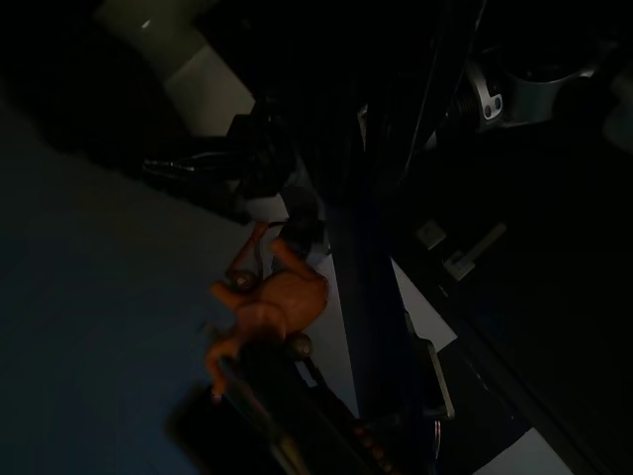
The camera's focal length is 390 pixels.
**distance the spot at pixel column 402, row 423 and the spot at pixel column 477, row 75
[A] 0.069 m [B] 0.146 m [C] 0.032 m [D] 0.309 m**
D

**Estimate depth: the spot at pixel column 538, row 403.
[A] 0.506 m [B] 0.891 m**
B

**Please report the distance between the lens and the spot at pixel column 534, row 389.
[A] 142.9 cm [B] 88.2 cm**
B

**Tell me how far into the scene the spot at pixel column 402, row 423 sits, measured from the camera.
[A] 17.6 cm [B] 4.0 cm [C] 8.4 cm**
C

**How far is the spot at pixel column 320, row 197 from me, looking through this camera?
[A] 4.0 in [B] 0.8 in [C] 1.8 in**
A

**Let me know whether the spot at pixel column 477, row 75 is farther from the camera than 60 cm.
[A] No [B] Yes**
A

